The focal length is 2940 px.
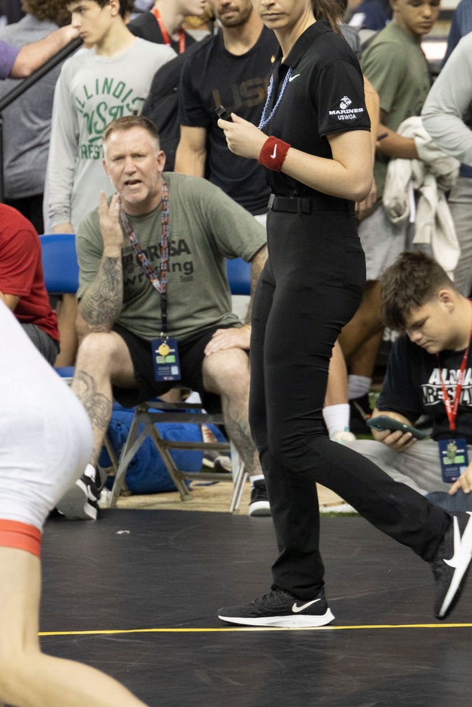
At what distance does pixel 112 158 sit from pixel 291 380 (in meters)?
3.85

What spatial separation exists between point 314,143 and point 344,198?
202 mm

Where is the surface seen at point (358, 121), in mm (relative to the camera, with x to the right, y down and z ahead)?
(318, -601, 7614)

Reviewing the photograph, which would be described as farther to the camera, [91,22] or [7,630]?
[91,22]

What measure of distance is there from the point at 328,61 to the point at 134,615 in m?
1.88

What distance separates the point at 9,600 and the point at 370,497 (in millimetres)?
3319

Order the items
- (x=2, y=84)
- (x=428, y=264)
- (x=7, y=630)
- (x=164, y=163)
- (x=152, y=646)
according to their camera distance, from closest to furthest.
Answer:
(x=7, y=630), (x=152, y=646), (x=428, y=264), (x=164, y=163), (x=2, y=84)

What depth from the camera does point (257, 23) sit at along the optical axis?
490 inches

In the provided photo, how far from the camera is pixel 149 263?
469 inches

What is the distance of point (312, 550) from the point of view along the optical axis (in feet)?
26.9

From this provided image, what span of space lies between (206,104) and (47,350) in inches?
49.3

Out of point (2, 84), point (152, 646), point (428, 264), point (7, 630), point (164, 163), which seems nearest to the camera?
point (7, 630)

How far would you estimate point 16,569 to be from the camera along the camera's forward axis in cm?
481

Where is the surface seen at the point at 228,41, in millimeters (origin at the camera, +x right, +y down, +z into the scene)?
(-33, -1320, 12463)

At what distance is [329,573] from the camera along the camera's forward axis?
9618mm

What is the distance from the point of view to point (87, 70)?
13.6 meters

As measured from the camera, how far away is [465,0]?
14387 millimetres

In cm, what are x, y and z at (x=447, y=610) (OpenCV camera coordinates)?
(57, 70, 797)

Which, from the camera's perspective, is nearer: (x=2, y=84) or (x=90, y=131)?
(x=90, y=131)

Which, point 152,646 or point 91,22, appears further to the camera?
point 91,22

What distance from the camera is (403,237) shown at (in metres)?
14.1

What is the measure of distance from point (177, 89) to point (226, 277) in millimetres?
1244

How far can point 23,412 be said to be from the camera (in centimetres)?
490
